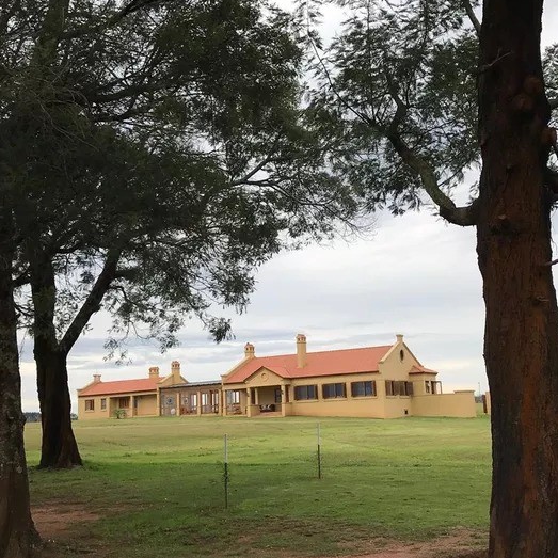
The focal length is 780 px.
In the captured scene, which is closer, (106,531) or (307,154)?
(106,531)

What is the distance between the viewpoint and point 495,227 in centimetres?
645

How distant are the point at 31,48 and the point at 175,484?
1148 centimetres

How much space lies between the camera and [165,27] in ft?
34.9

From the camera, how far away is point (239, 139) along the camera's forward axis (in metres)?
13.9

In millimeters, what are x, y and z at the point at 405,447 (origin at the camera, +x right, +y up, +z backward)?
(4631, -6149, -28669)

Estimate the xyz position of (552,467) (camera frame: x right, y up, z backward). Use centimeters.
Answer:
(208, -144, -599)

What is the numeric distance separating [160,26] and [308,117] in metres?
2.52

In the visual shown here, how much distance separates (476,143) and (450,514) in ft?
21.3

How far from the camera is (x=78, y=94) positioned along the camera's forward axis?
929 centimetres

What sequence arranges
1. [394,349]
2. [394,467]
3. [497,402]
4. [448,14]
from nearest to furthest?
1. [497,402]
2. [448,14]
3. [394,467]
4. [394,349]

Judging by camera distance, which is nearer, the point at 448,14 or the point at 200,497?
the point at 448,14

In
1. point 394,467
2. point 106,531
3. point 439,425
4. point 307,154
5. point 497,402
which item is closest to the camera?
point 497,402

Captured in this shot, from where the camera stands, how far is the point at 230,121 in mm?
12139

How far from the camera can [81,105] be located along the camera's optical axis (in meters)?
9.92

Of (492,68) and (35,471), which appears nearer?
(492,68)

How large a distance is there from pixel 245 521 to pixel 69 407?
36.1 feet

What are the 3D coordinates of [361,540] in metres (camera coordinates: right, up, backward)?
(1.14, -3.61, -10.88)

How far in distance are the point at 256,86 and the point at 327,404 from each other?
149ft

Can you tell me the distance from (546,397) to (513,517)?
3.15 ft

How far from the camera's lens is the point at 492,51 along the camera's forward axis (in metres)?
6.80

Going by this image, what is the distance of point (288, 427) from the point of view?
4262 centimetres

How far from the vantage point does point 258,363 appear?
62710 millimetres
